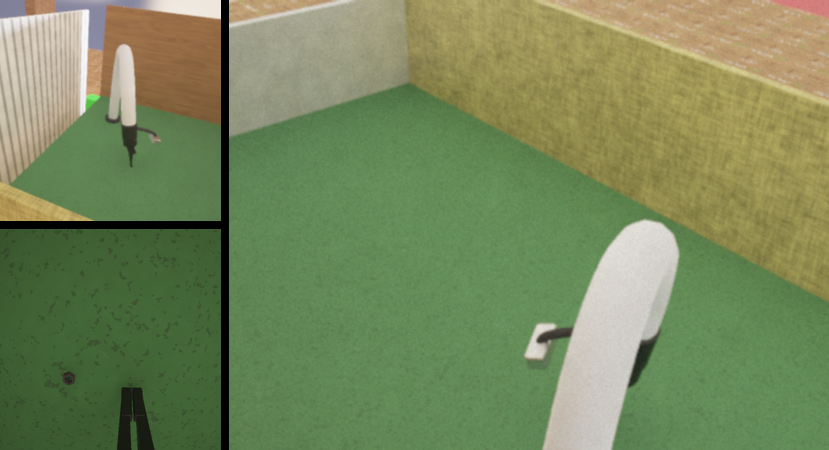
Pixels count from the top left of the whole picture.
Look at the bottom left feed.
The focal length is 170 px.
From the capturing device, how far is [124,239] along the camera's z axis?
0.105 meters

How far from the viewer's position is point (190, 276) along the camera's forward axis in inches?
4.45

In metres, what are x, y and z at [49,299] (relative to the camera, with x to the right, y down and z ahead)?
(-0.046, -0.030, 0.117)

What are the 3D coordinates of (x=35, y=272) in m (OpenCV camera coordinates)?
(-0.058, -0.050, 0.110)

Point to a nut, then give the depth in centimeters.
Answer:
(67, 380), 13.5 centimeters

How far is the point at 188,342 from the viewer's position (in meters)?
0.130

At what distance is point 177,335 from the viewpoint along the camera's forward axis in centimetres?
12.7

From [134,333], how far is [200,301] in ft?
0.200

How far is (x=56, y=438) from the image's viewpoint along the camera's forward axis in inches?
6.33

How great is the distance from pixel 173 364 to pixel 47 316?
11.1 centimetres

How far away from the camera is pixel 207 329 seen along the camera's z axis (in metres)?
0.127

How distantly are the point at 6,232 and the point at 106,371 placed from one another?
145 mm

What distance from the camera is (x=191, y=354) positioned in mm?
133

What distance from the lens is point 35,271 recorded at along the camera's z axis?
11.0 cm

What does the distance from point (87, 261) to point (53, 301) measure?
3.8cm
